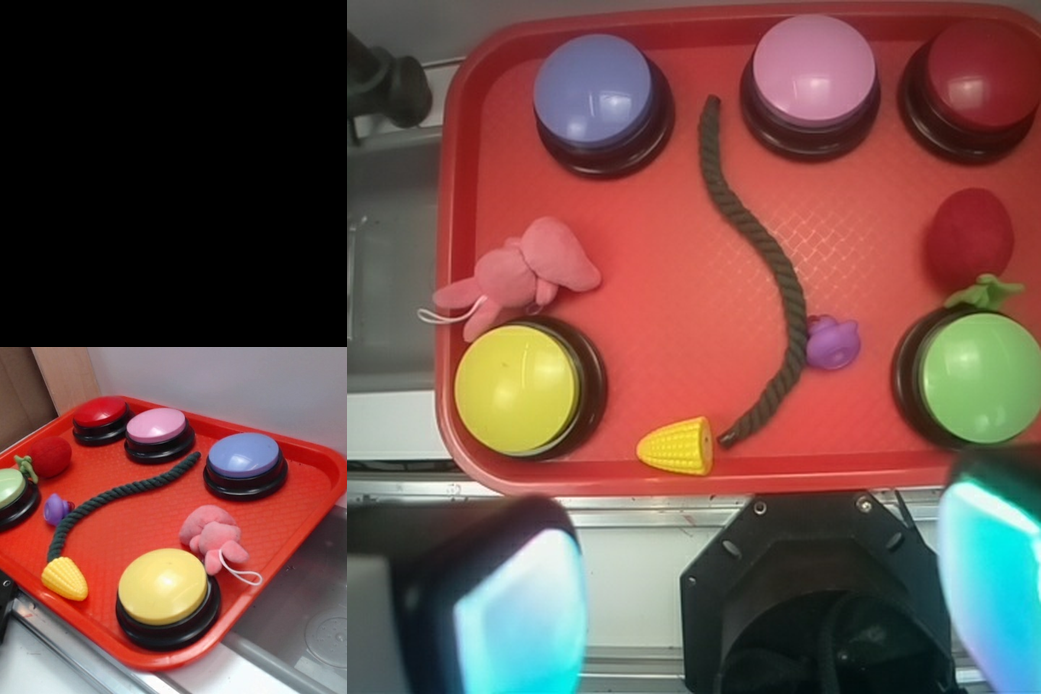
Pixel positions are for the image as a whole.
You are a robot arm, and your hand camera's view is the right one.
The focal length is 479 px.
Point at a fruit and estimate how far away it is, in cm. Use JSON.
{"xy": [969, 237], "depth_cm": 25.8}
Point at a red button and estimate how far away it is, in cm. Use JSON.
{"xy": [980, 76], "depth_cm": 26.6}
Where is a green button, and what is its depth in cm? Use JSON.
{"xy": [980, 373], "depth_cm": 25.3}
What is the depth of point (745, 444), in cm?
28.6
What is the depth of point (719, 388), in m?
0.288
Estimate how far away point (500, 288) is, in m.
0.259
